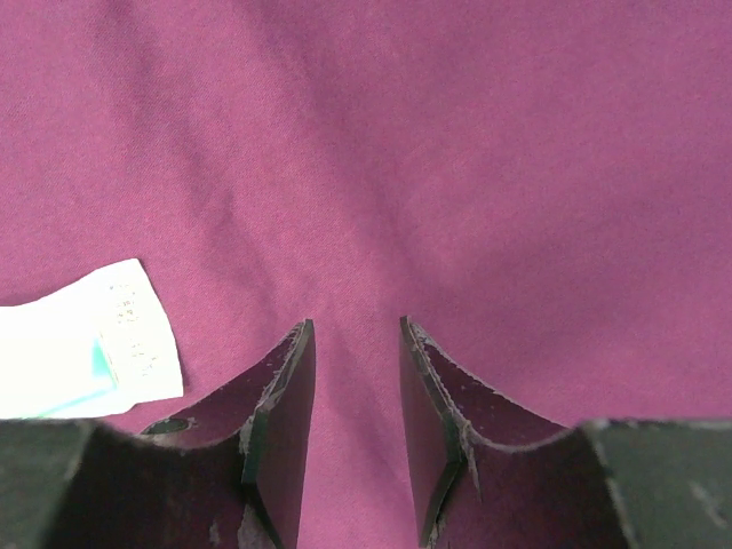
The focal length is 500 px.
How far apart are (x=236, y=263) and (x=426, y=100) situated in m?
0.098

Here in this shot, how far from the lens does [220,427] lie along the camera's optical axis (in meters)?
0.072

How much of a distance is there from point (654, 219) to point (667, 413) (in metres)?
0.094

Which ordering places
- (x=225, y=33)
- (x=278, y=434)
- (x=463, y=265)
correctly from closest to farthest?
(x=278, y=434) < (x=225, y=33) < (x=463, y=265)

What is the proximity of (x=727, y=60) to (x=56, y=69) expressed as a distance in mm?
259

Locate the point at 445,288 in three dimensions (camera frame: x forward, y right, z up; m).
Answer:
(0.209, 0.033, -0.006)

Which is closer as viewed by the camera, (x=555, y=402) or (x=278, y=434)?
(x=278, y=434)

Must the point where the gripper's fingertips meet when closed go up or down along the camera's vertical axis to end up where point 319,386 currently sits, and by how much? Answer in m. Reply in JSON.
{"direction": "down", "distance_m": 0.031}

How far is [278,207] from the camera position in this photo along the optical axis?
0.194m

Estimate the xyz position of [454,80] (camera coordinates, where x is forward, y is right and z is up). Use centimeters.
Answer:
(19.1, 3.4, 7.5)

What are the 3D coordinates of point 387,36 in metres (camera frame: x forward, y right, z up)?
(0.185, 0.008, 0.089)

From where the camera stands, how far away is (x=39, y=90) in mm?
176

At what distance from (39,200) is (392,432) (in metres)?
0.171

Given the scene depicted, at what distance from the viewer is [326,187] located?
0.194m

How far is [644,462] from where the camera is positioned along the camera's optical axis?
32 millimetres

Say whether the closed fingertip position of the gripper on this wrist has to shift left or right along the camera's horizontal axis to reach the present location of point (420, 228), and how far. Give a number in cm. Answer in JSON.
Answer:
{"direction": "right", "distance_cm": 2.5}

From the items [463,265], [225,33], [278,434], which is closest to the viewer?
[278,434]

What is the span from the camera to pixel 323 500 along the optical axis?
0.736 ft

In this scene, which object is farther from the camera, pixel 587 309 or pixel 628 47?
pixel 587 309

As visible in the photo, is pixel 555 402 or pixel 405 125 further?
pixel 555 402

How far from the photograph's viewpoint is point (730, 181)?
0.692 feet

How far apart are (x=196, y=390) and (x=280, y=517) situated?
0.133 meters

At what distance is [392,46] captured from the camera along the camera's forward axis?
0.186 m

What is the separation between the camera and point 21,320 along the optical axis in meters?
0.192

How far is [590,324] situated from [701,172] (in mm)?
79

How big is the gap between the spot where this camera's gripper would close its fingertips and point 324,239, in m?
0.060

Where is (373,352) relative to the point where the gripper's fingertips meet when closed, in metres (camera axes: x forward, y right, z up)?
(0.062, 0.006, -0.016)
